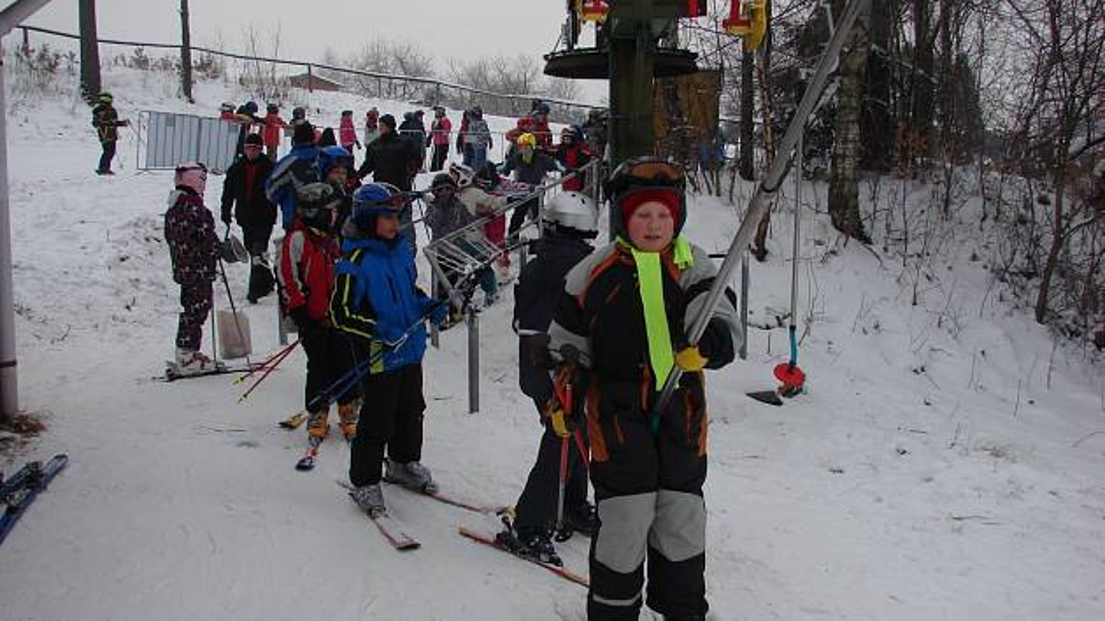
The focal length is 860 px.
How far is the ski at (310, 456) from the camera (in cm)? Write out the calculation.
Edges: (320, 437), (302, 471)
Actual span ≈ 24.8 cm
Span in pixels = √((320 − 302)² + (471 − 437)²) = 38 px
Depth = focal length × actual span / span in pixels = 860 × 24.8 / 38 = 561.3 cm
